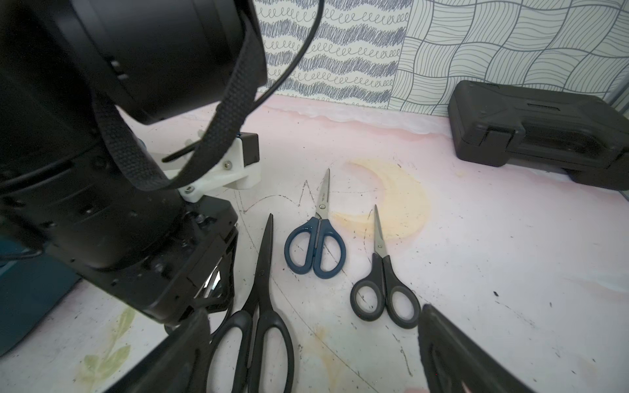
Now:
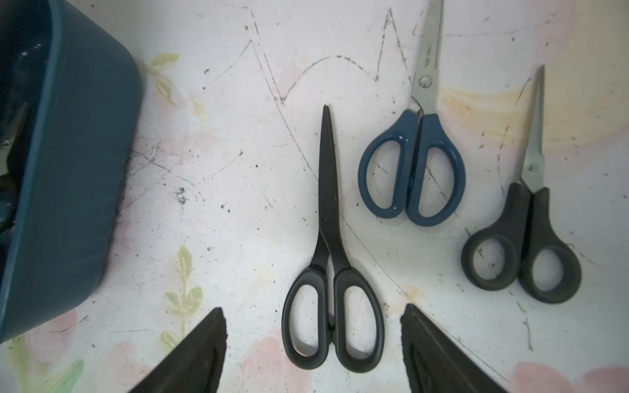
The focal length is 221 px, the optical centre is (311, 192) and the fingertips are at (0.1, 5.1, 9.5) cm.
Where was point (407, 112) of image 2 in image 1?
[313, 218]
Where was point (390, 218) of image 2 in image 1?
[303, 274]
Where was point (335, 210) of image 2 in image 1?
[268, 270]
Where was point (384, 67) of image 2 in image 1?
[303, 201]
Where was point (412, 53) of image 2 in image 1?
[316, 196]
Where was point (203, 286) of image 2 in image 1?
[133, 344]
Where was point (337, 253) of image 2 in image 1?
[263, 298]
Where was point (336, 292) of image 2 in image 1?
[258, 331]
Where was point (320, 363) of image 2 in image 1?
out of view
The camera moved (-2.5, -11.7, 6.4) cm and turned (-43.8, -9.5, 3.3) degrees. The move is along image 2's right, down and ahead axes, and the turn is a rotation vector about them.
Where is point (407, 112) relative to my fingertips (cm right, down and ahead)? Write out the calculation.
Same point in image 1: (313, 218)
Lens distortion: small, but non-square pixels can throw off triangulation
Depth ~ 15.0 cm
Right of the camera ~ 6.6 cm
Down from the camera ~ -5.1 cm
Offset = (right, down, depth) - fingertips = (6.6, -5.1, 15.0) - (0.1, 5.1, 9.5) = (6.5, -10.2, 5.5) cm
Would closing now pinch that exact spot? no
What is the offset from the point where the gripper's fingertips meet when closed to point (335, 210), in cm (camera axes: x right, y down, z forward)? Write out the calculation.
Same point in image 1: (268, 270)
Lens distortion: small
Corrected for the turn = (268, 270) rotated by (43.8, 9.5, -3.3) degrees = (306, 93)
Shift in y = 93 - 210 = -117 px
Pixels from centre = 93 - 192 = -99 px
Depth = (focal length * move down - pixels from centre * move ahead) / shift = (221 * (-11.7) - (-99) * 6.4) / (-117) = (-2585.7 - (-633.6)) / (-117) = -1952.1 / (-117) = 16.7 cm
Right of the camera = (x - centre x) * depth / focal length = (335 - 311) * 16.7 / 221 = 1.8 cm
Down from the camera = (y - centre y) * depth / focal length = (210 - 192) * 16.7 / 221 = 1.4 cm
Offset = (right, down, depth) - fingertips = (1.8, 1.4, 16.7) - (0.1, 5.1, 9.5) = (1.7, -3.7, 7.2) cm
Would closing now pinch that exact spot? no
